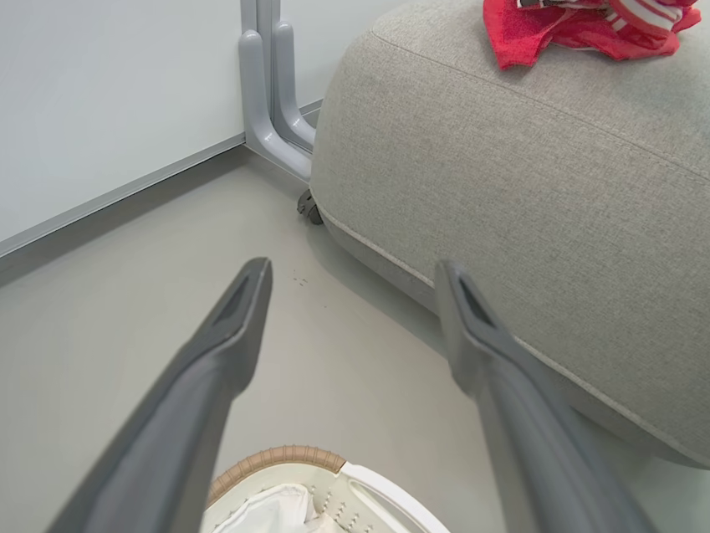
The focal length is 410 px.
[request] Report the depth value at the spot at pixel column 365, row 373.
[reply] 49.7 cm
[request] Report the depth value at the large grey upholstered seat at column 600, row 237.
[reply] 31.9 cm
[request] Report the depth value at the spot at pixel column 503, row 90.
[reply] 33.3 cm
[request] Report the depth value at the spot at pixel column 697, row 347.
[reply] 31.7 cm
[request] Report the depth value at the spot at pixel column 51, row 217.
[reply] 48.2 cm
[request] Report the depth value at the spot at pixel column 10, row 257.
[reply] 51.7 cm
